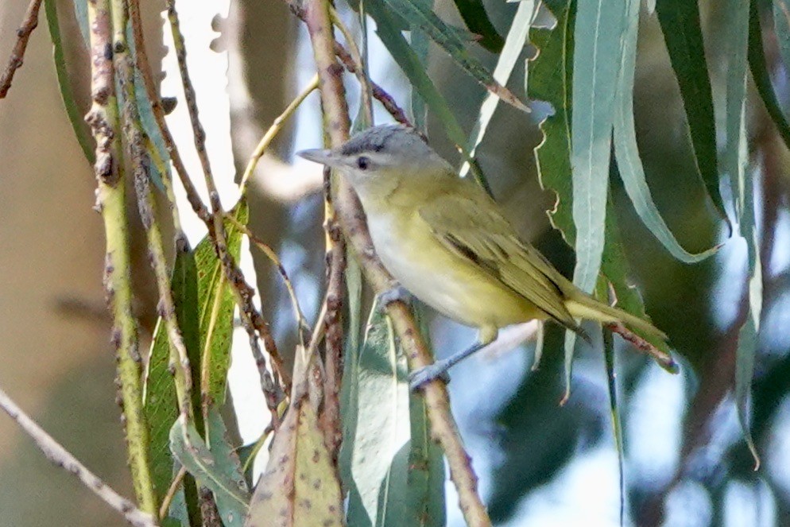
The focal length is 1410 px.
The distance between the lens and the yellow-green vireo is 48.5 cm.
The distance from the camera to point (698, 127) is 45.0 cm.
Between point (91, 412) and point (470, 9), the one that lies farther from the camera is point (91, 412).
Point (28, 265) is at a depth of 55.6 cm.
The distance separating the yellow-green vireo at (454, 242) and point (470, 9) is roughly 8.0 cm.
